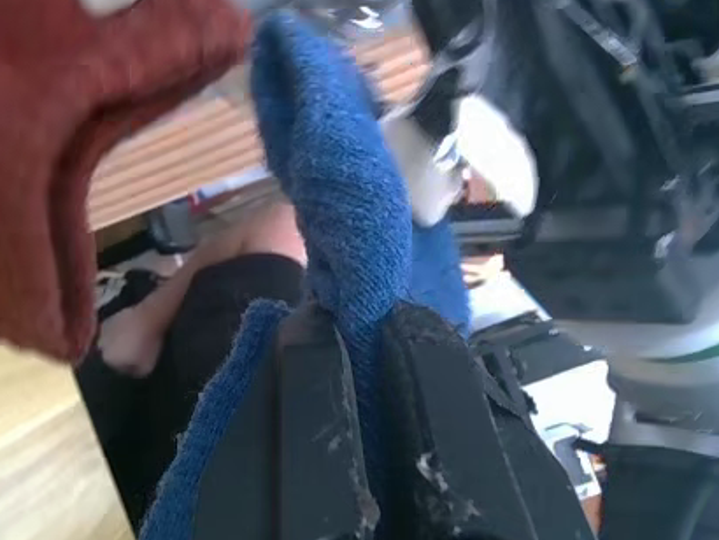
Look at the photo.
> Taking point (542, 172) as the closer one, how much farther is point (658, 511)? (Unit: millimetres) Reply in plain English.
The distance from the camera to point (658, 511) exceeds that to point (542, 172) by 90 millimetres.
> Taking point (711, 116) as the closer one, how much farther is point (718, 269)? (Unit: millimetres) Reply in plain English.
The distance from the camera to point (718, 269) exceeds that to point (711, 116) by 22 millimetres.
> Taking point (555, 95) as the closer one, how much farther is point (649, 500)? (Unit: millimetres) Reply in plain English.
The distance from the camera to point (649, 500) exceeds that to point (555, 95) by 110 millimetres.
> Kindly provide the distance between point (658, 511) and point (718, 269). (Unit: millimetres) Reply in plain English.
A string stretched from point (658, 511) to point (718, 269) would measure 102 millimetres.
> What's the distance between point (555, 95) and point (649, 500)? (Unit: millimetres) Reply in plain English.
Point (555, 95) and point (649, 500) sit about 164 millimetres from each other.
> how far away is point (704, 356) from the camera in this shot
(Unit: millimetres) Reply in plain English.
The depth at point (704, 356) is 203 millimetres.
